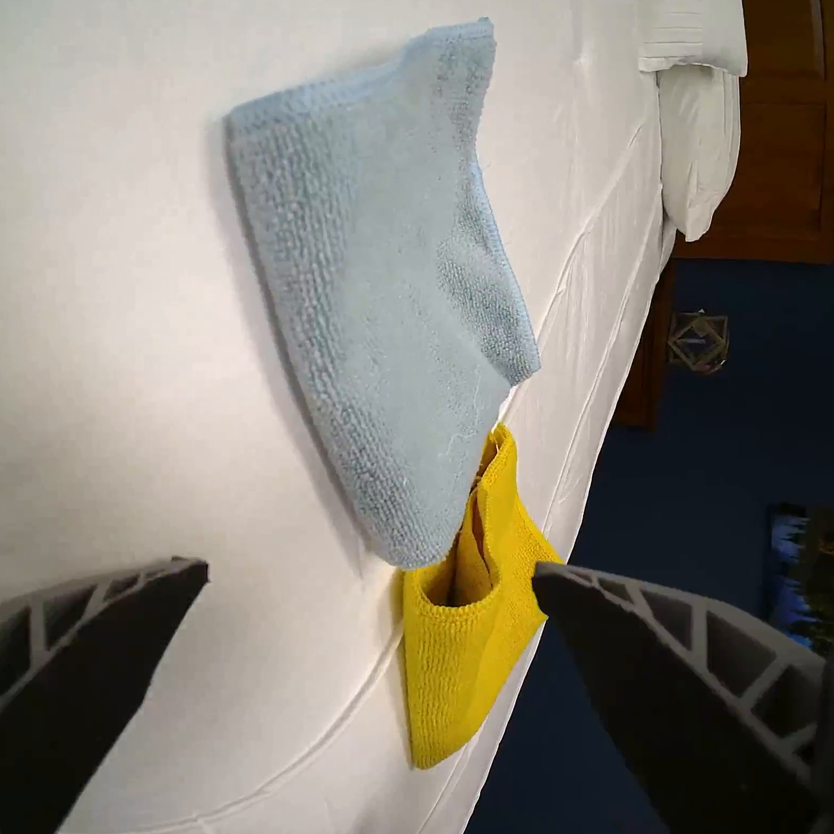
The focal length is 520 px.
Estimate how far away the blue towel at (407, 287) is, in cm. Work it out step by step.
Real span ~ 14.7 cm
Opposite edges: (355, 72), (462, 514)
Span in the image = sqrt((462 - 355)**2 + (514 - 72)**2) = 455 px
Distance from the camera = focal length * real span / span in the image = 520 * 14.7 / 455 = 16.8 cm
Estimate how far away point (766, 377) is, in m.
1.79
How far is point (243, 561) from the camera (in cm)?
14.0
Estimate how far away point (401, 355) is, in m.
0.16
